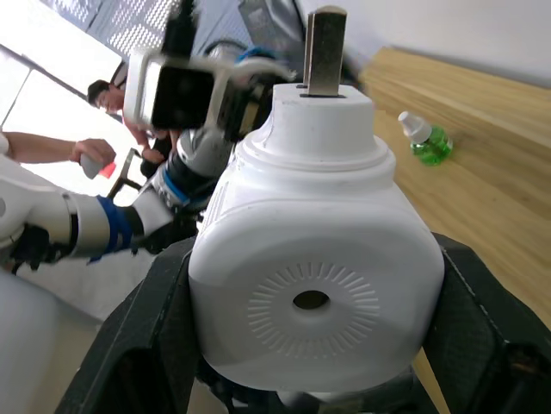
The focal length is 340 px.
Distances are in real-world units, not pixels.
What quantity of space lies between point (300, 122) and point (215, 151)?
27.5cm

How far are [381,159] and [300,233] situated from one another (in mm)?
25

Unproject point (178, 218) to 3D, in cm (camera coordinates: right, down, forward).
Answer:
(-11.0, 1.5, 37.7)

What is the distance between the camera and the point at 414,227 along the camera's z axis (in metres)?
0.068

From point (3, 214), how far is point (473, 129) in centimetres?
48.1

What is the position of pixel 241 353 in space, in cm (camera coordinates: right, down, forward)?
(-0.9, 3.6, 8.3)

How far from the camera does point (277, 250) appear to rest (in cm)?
6.8

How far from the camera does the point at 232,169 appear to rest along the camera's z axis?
0.089 metres

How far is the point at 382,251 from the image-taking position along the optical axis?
0.223 feet

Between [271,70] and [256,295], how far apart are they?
177 millimetres

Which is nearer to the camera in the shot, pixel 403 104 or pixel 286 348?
pixel 286 348

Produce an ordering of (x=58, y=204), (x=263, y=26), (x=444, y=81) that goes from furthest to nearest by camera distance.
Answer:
1. (x=263, y=26)
2. (x=444, y=81)
3. (x=58, y=204)

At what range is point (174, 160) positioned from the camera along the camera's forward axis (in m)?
0.345

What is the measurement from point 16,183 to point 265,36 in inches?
34.10

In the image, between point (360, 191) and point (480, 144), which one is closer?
point (360, 191)

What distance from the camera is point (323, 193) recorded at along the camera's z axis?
0.068 meters

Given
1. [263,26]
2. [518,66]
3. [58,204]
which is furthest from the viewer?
[263,26]

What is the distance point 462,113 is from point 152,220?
39.8cm

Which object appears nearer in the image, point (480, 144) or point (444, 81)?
point (480, 144)

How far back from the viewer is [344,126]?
0.068 meters

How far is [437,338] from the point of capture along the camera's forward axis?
0.260ft

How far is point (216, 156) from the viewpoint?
0.338m

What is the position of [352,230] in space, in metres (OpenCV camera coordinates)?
(0.015, 0.005, 0.066)
